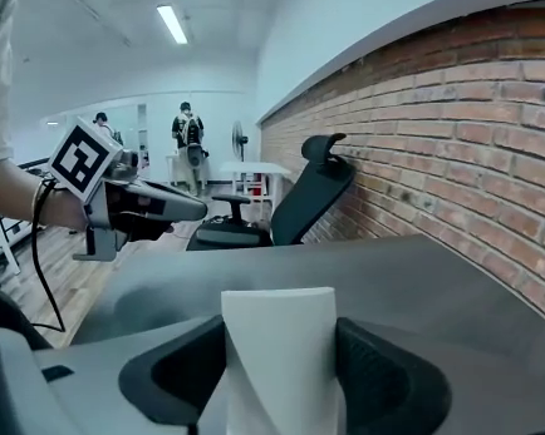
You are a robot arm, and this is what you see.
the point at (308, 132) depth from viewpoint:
1.48 meters
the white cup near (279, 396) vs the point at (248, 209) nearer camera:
The white cup near (279, 396)
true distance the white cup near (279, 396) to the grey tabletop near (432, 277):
0.40 meters
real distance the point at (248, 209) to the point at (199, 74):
3.17 meters
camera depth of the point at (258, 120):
3.54 meters
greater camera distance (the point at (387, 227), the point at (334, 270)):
The point at (387, 227)
